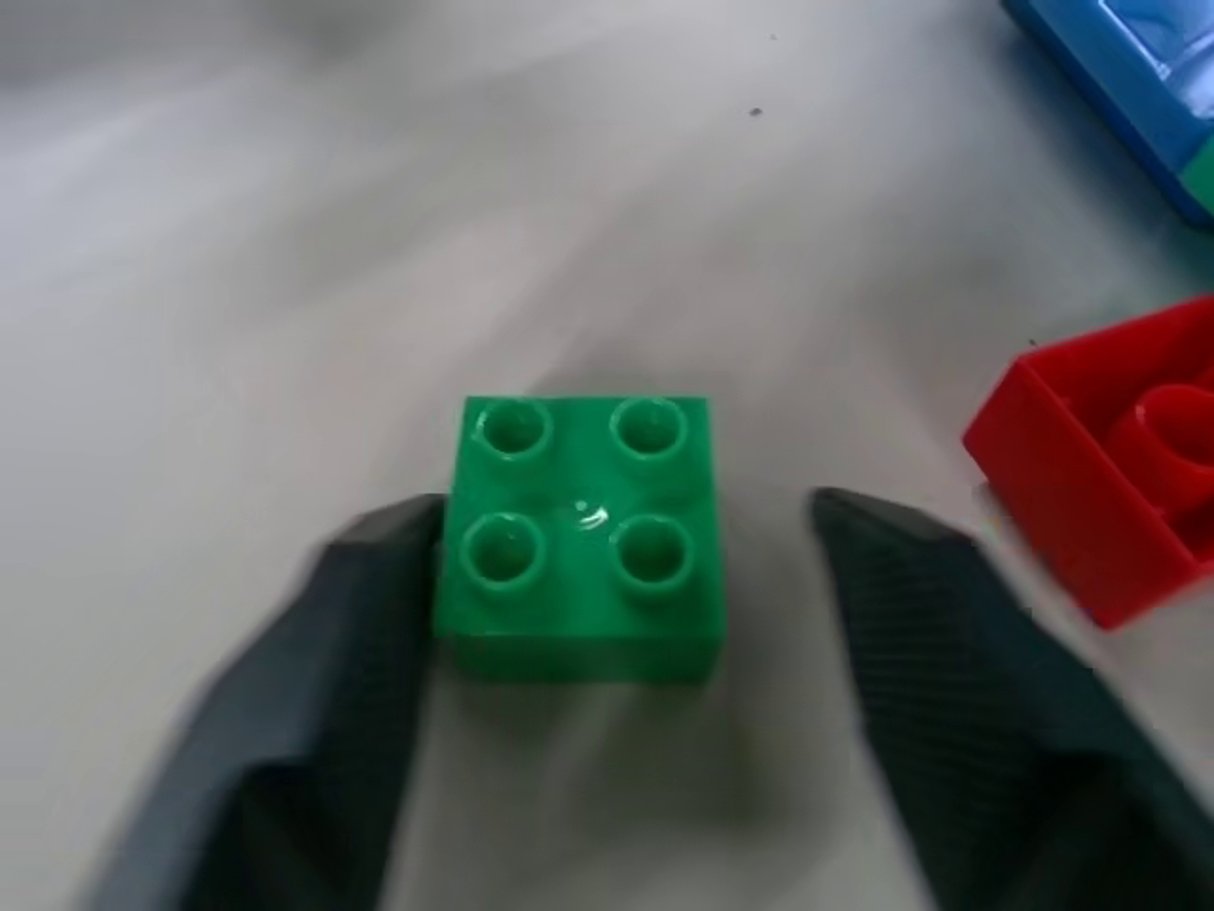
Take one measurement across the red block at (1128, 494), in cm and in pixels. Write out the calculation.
Real span: about 3.3 cm
Edges: (1079, 339), (1161, 599)
Span in pixels = sqrt((1161 - 1079)^2 + (599 - 339)^2) = 273 px
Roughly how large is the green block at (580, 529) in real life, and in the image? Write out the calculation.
Real span: about 3.5 cm
Edges: (580, 399), (580, 680)
Span in pixels = 680 - 399 = 281 px
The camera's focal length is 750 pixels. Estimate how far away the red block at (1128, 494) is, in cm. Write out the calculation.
Depth = focal length * real span / span in pixels = 750 * 3.3 / 273 = 9.1 cm
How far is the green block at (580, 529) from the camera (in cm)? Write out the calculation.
Depth = focal length * real span / span in pixels = 750 * 3.5 / 281 = 9.3 cm
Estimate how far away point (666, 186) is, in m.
0.14
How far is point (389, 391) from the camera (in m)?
0.12
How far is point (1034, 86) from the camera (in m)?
0.15
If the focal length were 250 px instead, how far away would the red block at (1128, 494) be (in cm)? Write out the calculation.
Depth = focal length * real span / span in pixels = 250 * 3.3 / 273 = 3.0 cm
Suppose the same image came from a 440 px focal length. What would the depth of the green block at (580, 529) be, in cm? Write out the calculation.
Depth = focal length * real span / span in pixels = 440 * 3.5 / 281 = 5.5 cm
